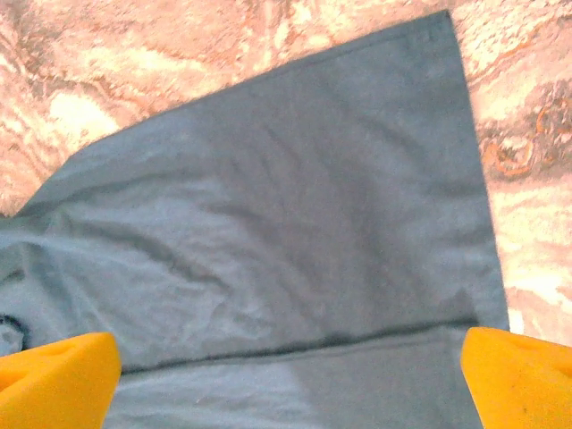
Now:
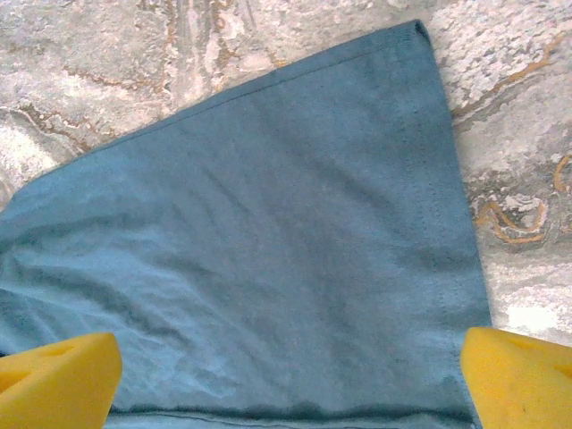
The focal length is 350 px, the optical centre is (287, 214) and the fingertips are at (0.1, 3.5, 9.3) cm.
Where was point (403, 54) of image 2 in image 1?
[434, 35]
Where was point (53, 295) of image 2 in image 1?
[98, 247]
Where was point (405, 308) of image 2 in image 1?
[427, 233]
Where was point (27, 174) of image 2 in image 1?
[86, 138]
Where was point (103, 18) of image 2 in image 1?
[188, 5]
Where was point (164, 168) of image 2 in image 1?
[227, 126]
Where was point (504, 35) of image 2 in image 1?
[502, 24]
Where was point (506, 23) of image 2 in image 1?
[503, 17]
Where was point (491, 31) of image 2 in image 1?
[493, 22]
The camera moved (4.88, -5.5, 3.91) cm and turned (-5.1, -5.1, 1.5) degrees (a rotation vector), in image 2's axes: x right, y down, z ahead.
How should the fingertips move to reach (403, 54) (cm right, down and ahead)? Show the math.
In image 1: (434, 35)
Lens distortion: small
Corrected for the turn = (434, 35) rotated by (5.1, 5.1, -1.5) degrees = (476, -20)
Parallax in y = -20 - 54 = -74 px
Pixels from centre = -20 - 214 = -234 px
Depth = (focal length × move down - pixels from centre × move ahead) / parallax = (350 × (-5.5) - (-234) × 3.91) / (-74) = (-1925 - (-914.94)) / (-74) = -1010.06 / (-74) = 13.6 cm
Right of the camera = (x - centre x) × depth / focal length = (403 - 287) × 13.6 / 350 = 4.5 cm
Down from the camera = (y - centre y) × depth / focal length = (54 - 214) × 13.6 / 350 = -6.2 cm
From the fingertips = (right, down, depth) - fingertips = (4.5, -6.2, 13.6) - (0.1, 3.5, 9.3) = (4.4, -9.7, 4.3) cm
Would the fingertips close on that exact spot? no
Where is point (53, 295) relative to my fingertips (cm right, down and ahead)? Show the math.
In image 1: (98, 247)
Lens distortion: small
Corrected for the turn = (98, 247) rotated by (5.1, 5.1, -1.5) degrees = (138, 219)
Parallax in x = 138 - 53 = 85 px
Pixels from centre = 138 - 287 = -149 px
Depth = (focal length × move right - pixels from centre × move ahead) / parallax = (350 × 4.88 - (-149) × 3.91) / 85 = (1708 - (-582.59)) / 85 = 2290.59 / 85 = 26.9 cm
Right of the camera ≈ -18.2 cm
Down from the camera ≈ 6.3 cm
From the fingertips = (right, down, depth) - fingertips = (-18.2, 6.3, 26.9) - (0.1, 3.5, 9.3) = (-18.3, 2.8, 17.6) cm
Would the fingertips close on that exact spot? no
